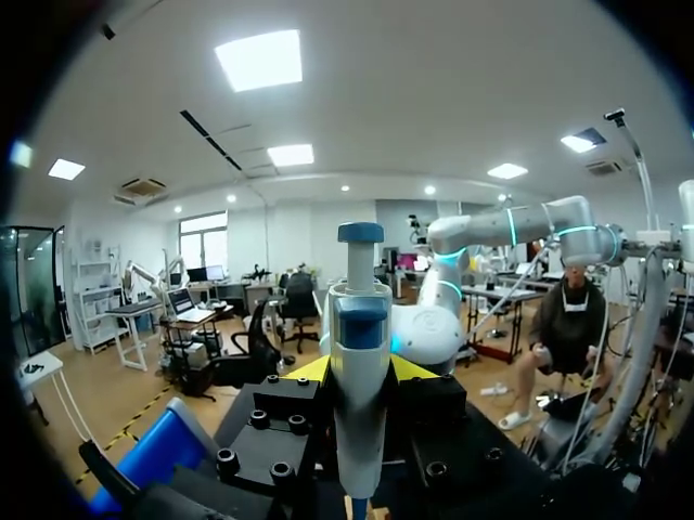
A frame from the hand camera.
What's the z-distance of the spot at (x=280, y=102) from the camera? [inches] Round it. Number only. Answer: 63
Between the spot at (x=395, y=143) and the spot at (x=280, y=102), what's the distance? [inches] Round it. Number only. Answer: 66
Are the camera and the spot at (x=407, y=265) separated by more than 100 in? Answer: Yes
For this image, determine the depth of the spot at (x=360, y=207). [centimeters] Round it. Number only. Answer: 536
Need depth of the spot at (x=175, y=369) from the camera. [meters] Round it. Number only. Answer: 1.69
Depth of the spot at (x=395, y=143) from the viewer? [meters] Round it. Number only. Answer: 2.74
